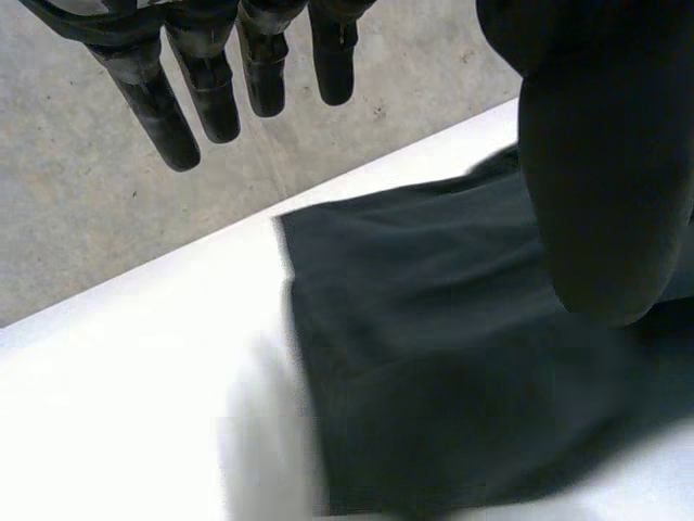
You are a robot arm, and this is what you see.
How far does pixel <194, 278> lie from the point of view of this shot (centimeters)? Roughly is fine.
56 centimeters
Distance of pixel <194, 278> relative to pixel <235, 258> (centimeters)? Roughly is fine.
6 centimeters
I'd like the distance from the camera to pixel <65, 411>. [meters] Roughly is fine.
0.39 meters
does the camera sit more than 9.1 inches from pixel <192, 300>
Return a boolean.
True
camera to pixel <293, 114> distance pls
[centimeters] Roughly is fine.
69 centimeters
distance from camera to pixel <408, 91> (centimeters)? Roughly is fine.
76 centimeters
